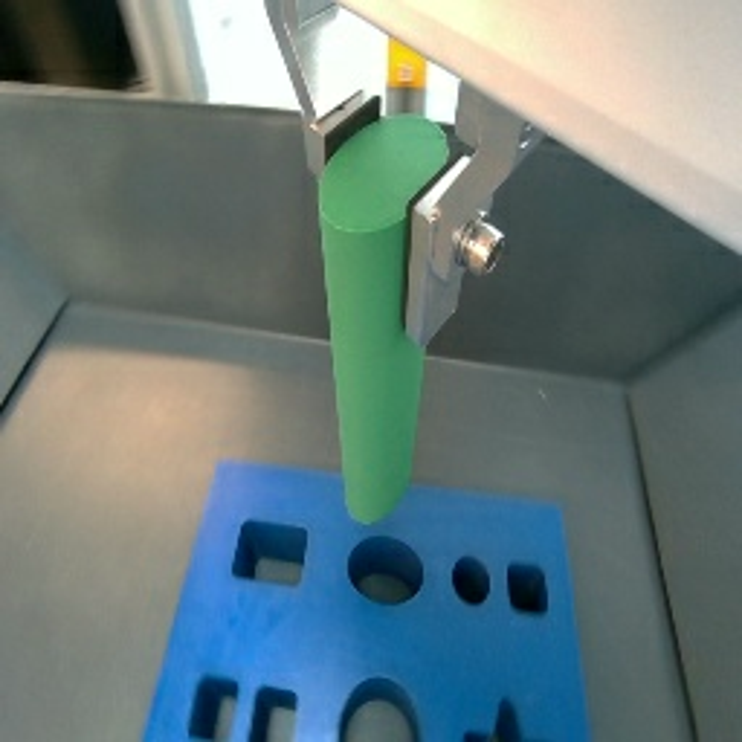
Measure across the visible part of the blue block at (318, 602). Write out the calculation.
Real span: about 22.8 cm
Opposite edges: (181, 602), (572, 602)
Span in the image = 572 - 181 = 391 px
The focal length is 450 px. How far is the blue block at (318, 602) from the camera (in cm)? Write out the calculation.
Distance = focal length * real span / span in the image = 450 * 22.8 / 391 = 26.2 cm
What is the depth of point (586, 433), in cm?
37.4
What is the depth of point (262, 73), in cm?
42.1
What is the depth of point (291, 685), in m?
0.24
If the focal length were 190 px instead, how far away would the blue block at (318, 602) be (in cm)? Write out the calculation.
Distance = focal length * real span / span in the image = 190 * 22.8 / 391 = 11.1 cm
